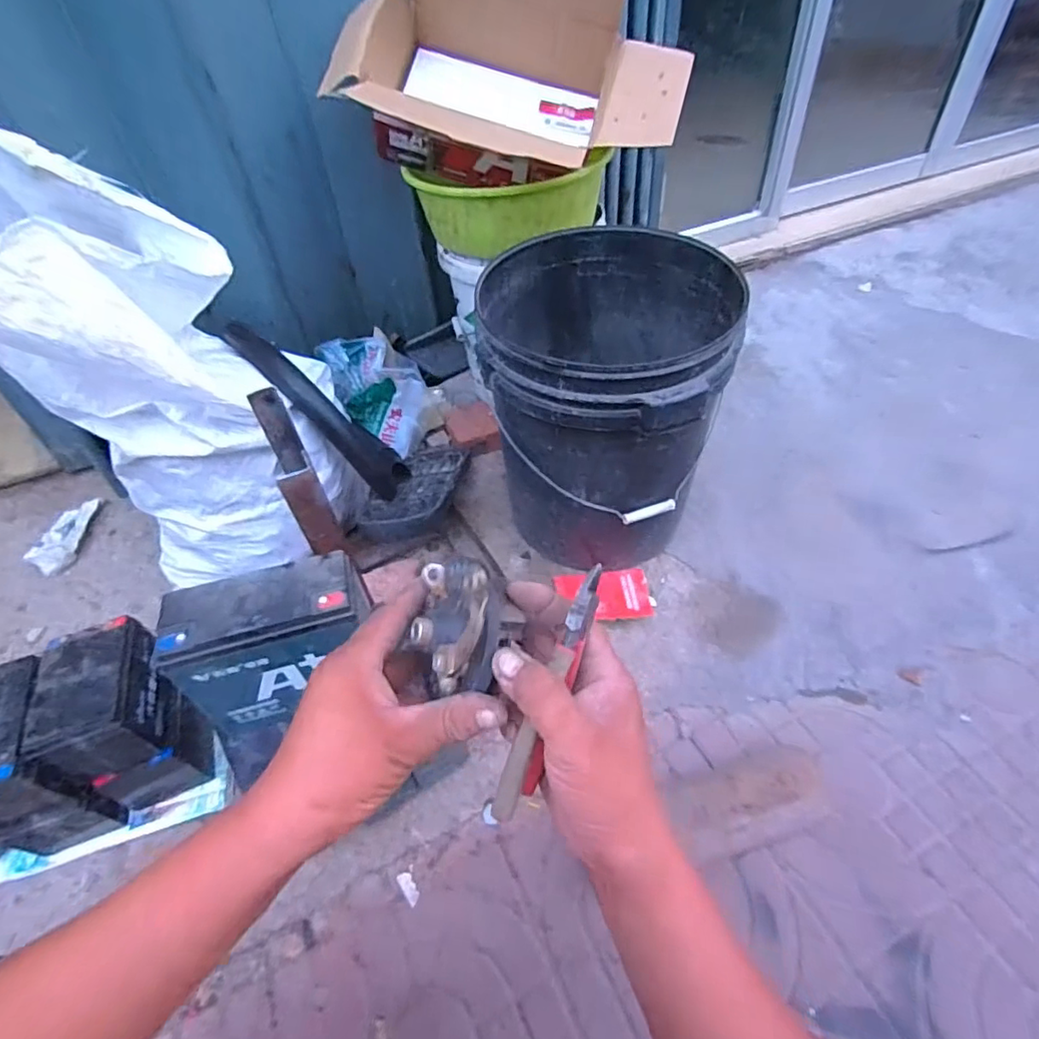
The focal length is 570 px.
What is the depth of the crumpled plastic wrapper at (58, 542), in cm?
101.2
